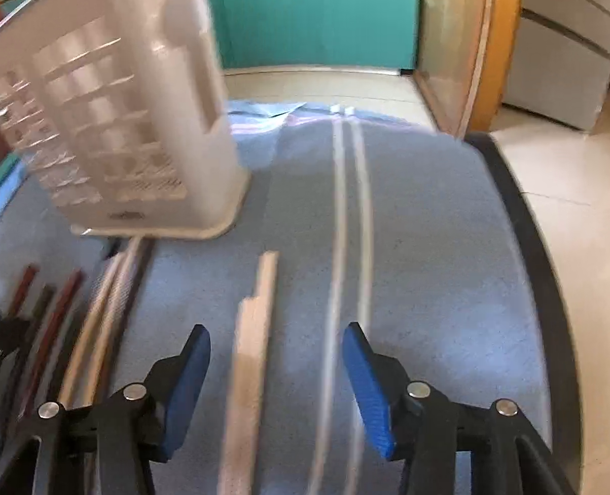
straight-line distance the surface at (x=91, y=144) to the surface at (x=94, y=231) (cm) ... 8.1
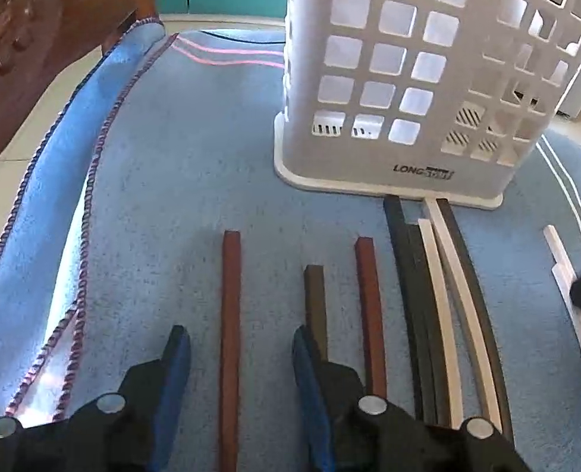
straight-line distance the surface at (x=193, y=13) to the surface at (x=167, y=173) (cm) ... 134.1
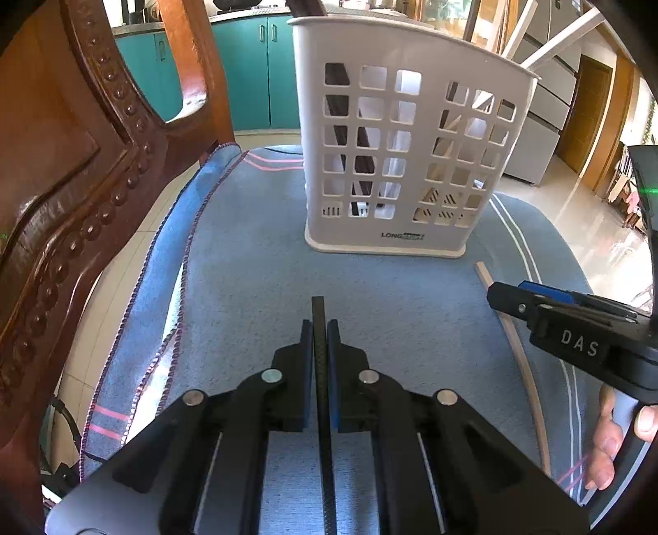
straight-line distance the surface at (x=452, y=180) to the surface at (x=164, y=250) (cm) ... 24.1
